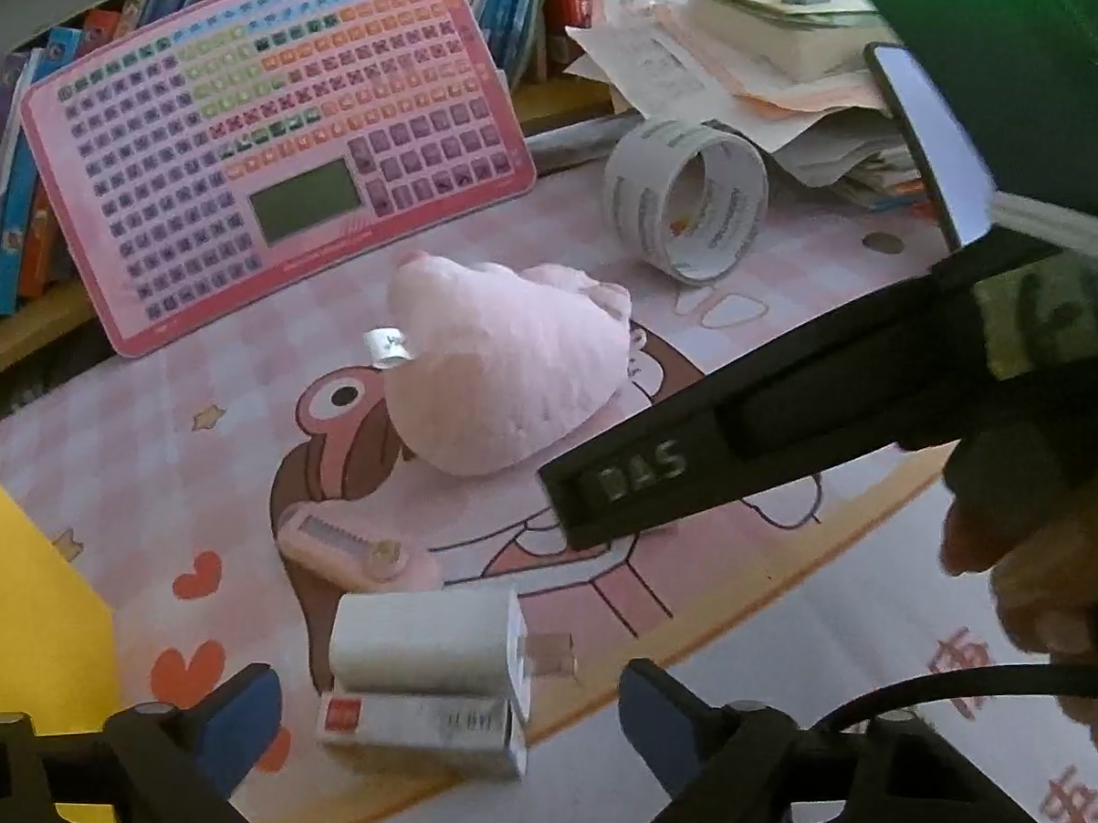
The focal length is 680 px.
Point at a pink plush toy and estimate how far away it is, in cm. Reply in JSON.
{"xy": [518, 358], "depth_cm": 22.5}
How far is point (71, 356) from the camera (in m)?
0.460
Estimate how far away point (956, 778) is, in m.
0.066
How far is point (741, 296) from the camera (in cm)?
31.5
